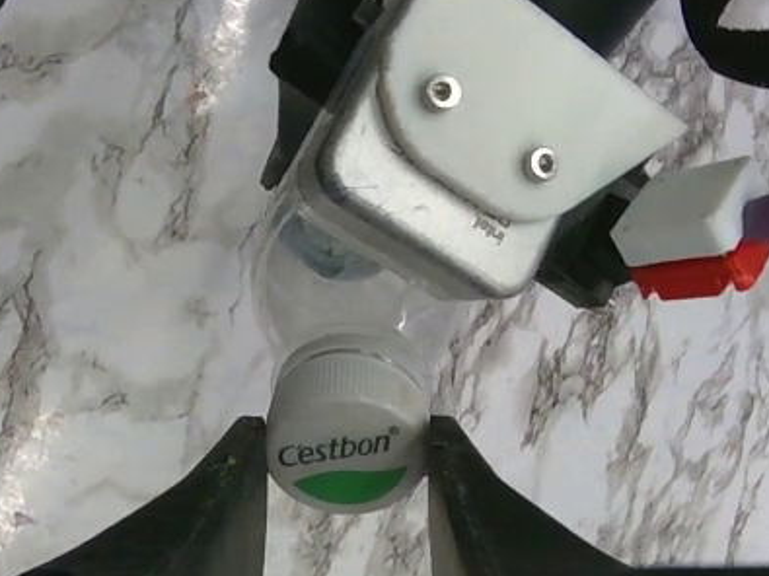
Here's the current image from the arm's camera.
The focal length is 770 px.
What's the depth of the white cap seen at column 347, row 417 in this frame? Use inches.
5.4 inches, roughly.
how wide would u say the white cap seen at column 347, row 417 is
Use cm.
Probably around 2.9 centimeters.
